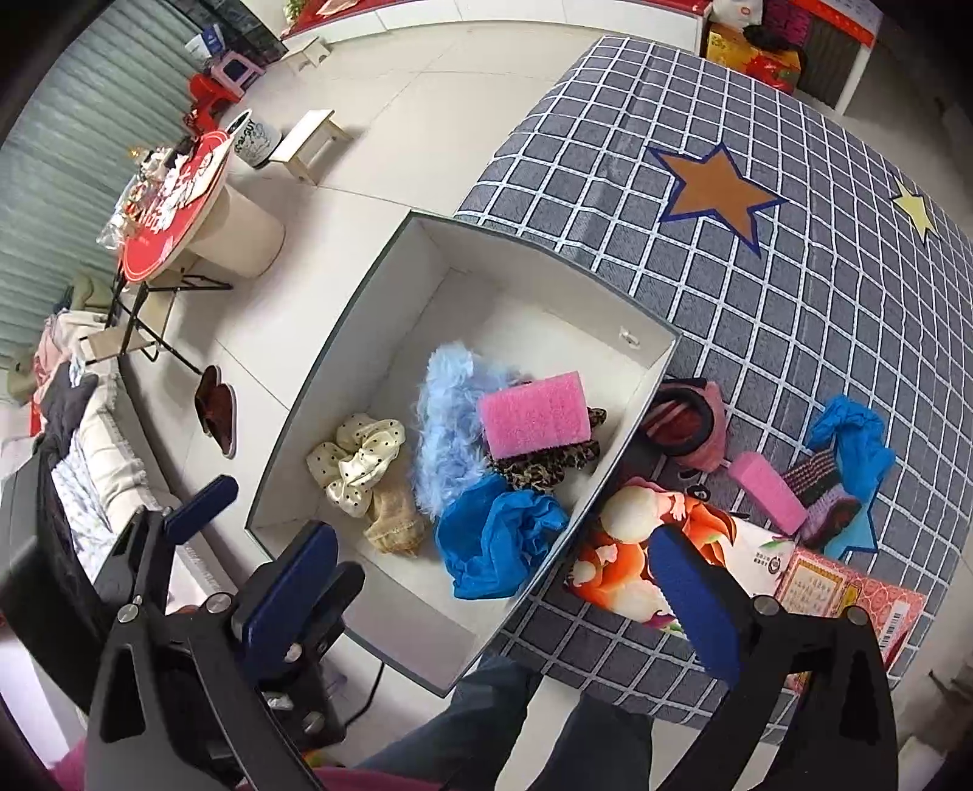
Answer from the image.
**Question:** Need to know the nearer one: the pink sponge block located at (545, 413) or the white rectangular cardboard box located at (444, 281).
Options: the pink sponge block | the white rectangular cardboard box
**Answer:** the pink sponge block

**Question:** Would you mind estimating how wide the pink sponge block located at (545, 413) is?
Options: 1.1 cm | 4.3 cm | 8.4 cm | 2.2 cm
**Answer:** 4.3 cm

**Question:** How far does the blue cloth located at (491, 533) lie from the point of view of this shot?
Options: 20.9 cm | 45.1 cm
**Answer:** 20.9 cm

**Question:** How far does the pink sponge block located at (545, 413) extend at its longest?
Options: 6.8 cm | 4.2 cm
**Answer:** 6.8 cm

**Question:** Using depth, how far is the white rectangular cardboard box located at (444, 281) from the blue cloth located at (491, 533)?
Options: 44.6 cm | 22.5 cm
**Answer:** 22.5 cm

